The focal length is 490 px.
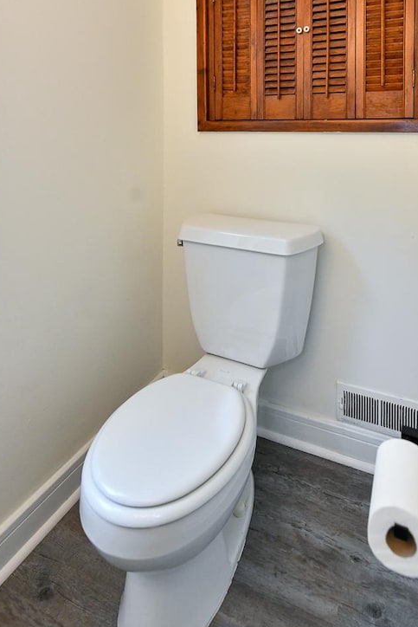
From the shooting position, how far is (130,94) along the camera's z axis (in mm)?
1660

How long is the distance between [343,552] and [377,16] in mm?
1595

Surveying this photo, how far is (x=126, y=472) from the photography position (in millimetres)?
1101

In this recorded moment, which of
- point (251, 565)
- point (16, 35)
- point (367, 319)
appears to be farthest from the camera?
point (367, 319)

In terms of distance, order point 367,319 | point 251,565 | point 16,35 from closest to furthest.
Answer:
point 16,35
point 251,565
point 367,319

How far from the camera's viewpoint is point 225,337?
165cm

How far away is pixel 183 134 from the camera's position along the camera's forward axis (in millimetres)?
1852

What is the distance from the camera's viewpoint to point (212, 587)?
4.23 ft

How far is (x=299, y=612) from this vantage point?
129 cm

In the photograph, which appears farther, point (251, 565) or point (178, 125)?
point (178, 125)

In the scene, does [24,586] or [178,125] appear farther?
[178,125]

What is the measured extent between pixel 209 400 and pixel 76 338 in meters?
0.49

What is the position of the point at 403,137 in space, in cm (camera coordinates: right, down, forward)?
(60, -54, 150)

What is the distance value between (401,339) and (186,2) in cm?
142

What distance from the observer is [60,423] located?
1.53 metres

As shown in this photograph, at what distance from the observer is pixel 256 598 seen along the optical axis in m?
1.33

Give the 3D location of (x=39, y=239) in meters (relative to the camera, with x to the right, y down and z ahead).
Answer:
(-0.47, -0.21, 1.35)

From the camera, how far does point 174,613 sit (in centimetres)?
119

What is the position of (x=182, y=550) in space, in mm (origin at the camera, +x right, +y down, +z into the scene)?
(-57, 496, 1065)

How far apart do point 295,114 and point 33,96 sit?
0.85 m

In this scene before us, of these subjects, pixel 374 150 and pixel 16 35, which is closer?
pixel 16 35

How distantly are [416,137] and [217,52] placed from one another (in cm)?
76

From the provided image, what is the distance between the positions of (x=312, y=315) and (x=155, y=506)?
97 cm
